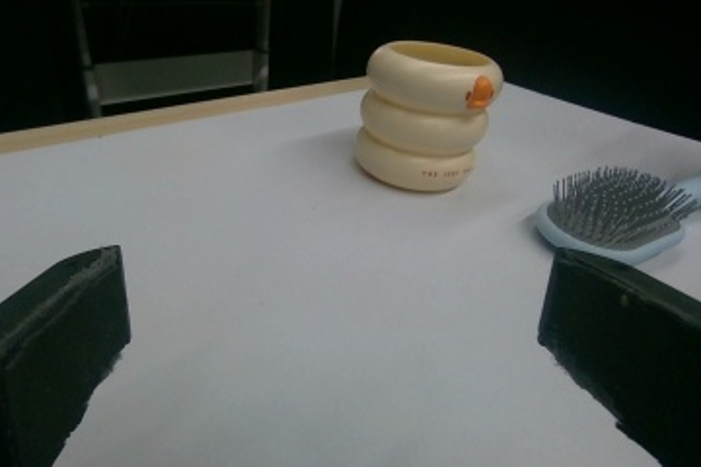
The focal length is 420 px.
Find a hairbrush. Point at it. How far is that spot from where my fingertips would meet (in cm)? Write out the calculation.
Where the fingertips would meet: at (332, 261), depth: about 11.4 cm
Hairbrush: at (614, 209), depth: about 29.5 cm
Forward = object depth - fingertip depth = 29.5 - 11.4 = 18.1 cm
Right of the fingertips: about 21.4 cm
Down from the fingertips: about -2.5 cm
Straight-line distance = sqrt(forward^2 + right^2 + down^2) = sqrt(18.1^2 + 21.4^2 + (-2.5)^2) = 28.1 cm
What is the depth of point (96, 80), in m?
1.500
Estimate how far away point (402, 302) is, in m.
0.242
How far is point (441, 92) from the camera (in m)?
0.294
